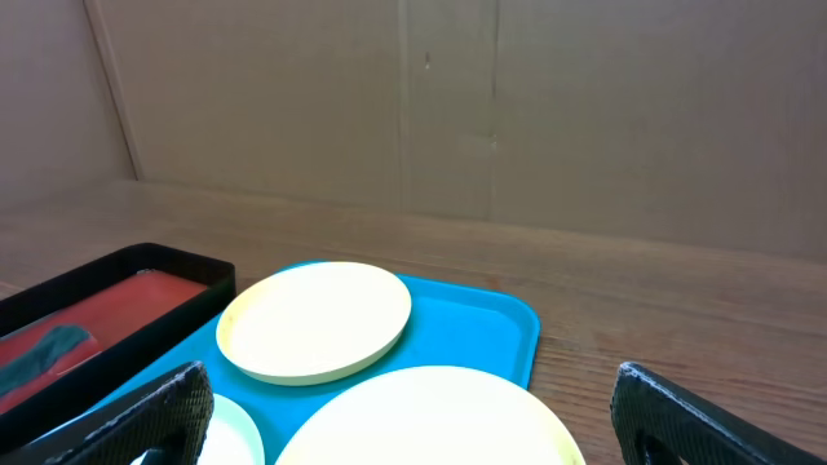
Which way to the tray seen at (x=472, y=328) from the tool tip, left or right?
Right, as far as I can tell.
What is the depth gap between the gripper fingertips and the tray seen at (x=472, y=328), along the approach direction only? [centimetres]
25.0cm forward.
